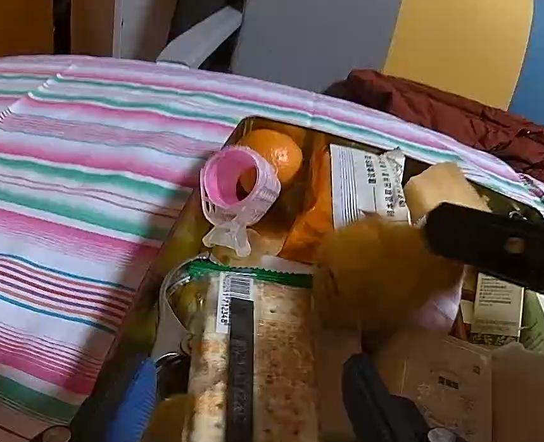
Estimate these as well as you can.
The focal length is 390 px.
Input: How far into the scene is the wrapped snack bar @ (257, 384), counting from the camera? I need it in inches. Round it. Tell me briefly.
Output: Looking through the camera, the wrapped snack bar @ (257, 384) is about 5 in away.
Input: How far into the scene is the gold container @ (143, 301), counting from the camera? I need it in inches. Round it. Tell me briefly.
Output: Looking through the camera, the gold container @ (143, 301) is about 6 in away.
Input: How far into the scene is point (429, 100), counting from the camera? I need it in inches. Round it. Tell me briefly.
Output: Looking through the camera, point (429, 100) is about 34 in away.
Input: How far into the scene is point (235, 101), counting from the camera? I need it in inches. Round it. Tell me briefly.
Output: Looking through the camera, point (235, 101) is about 17 in away.
